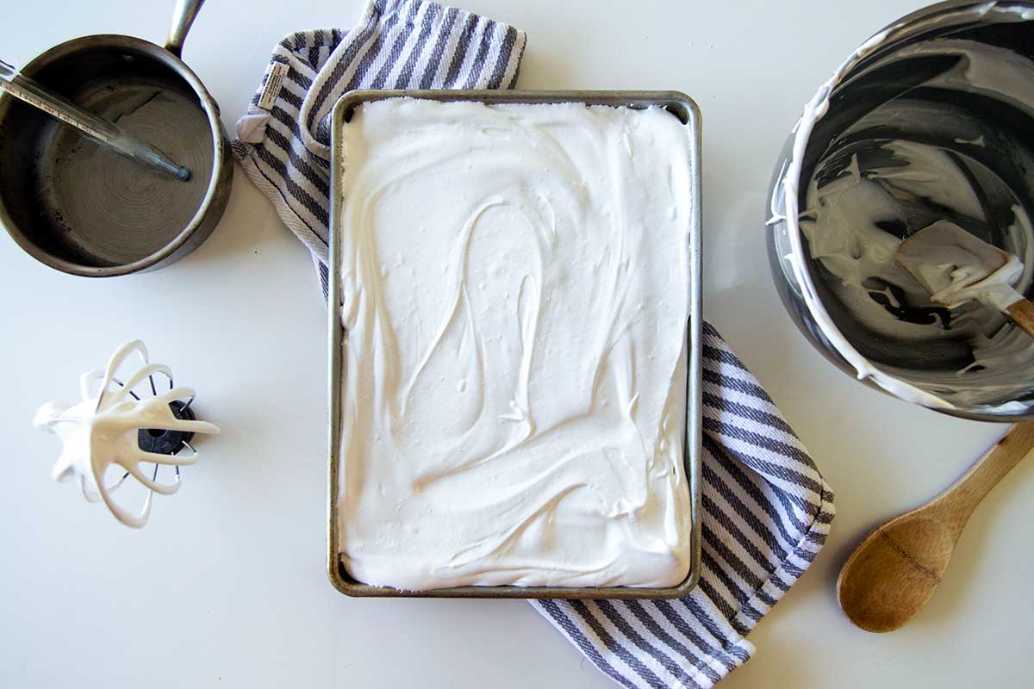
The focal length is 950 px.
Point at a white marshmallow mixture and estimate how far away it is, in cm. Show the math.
Pixel: (512, 347)
Endpoints: (512, 108), (516, 583)
Size in pixels = √((516 - 512)² + (583 - 108)²) = 475 px
Physical size ≈ 31.0 cm
Distance from the camera = focal length · physical size / size in pixels = 950 · 31.0 / 475 = 62.0 cm
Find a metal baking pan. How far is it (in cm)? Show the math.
Pixel: (694, 338)
Endpoints: (505, 594), (546, 94)
Size in pixels = √((546 - 505)² + (594 - 94)²) = 502 px
Physical size ≈ 32.7 cm
Distance from the camera = focal length · physical size / size in pixels = 950 · 32.7 / 502 = 61.9 cm
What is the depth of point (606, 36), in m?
0.698
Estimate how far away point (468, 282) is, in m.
0.618
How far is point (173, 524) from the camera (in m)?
0.690
